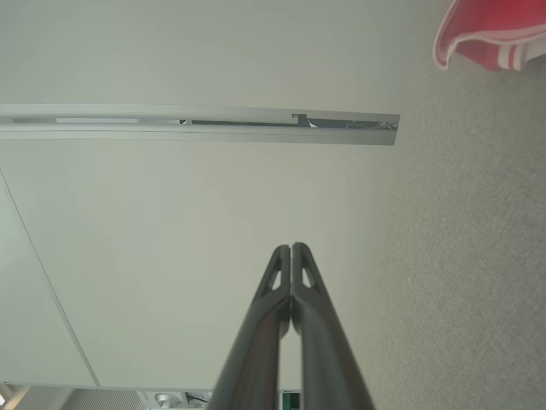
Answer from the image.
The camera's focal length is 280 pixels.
Question: Of the garment at (500, 28) and the point at (412, 171), which lies nearer to the camera? Tell me briefly.
Answer: Looks like the garment at (500, 28).

Question: Of the point at (152, 180) and the point at (225, 57), which lies nearer to the camera? Tell me briefly.
Answer: Looks like the point at (225, 57).

Question: Of the point at (306, 129) and the point at (218, 327), which lies nearer to the camera? Tell me briefly.
Answer: Looks like the point at (306, 129).

